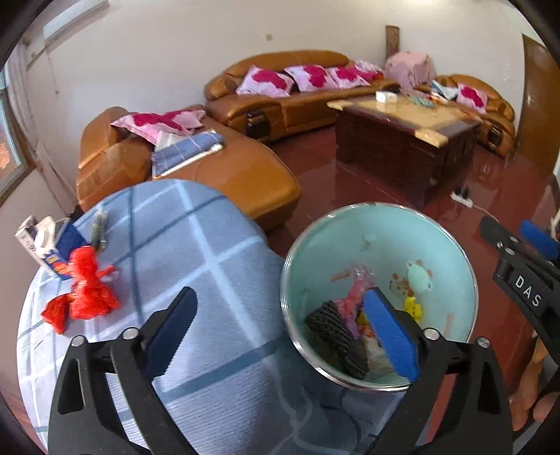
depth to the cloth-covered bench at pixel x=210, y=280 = 19.9 cm
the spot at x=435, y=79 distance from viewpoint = 206.3 cm
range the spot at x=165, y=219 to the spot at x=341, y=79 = 246.7 cm
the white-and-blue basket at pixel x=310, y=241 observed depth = Not in frame
